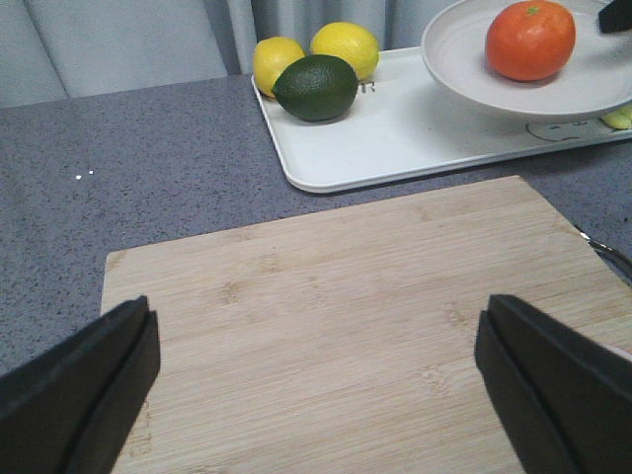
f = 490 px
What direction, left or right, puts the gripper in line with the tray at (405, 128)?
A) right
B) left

A

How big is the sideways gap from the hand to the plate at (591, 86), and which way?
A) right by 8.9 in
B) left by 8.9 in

A

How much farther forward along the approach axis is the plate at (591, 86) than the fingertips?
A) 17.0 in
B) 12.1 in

B

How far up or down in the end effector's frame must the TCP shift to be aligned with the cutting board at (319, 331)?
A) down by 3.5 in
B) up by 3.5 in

A

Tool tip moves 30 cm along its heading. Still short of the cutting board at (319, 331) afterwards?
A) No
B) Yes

A

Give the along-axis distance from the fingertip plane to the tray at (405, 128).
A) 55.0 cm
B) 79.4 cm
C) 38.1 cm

C

